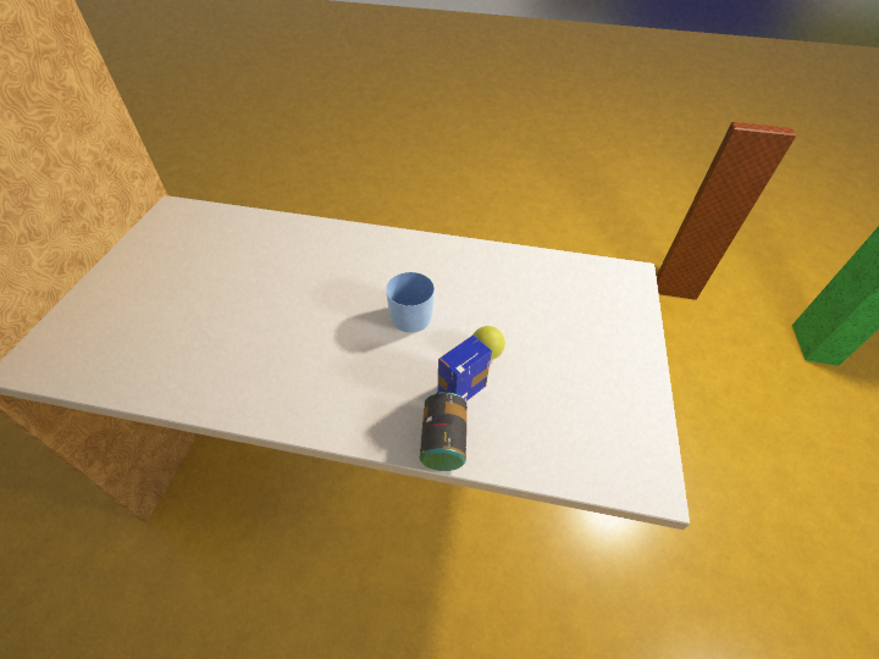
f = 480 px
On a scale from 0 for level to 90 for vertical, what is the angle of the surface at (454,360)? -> roughly 0°
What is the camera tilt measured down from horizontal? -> roughly 50°
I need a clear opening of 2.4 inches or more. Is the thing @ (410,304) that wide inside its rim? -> yes
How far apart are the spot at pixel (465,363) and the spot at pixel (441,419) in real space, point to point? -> roughly 4.0 inches
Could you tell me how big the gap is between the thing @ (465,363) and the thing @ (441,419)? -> roughly 0.3 inches
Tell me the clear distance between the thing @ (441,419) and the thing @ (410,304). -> roughly 7.3 inches
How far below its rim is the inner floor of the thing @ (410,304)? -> roughly 3.1 inches
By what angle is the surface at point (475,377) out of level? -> roughly 90°
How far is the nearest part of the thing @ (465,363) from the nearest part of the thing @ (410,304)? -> roughly 5.1 inches
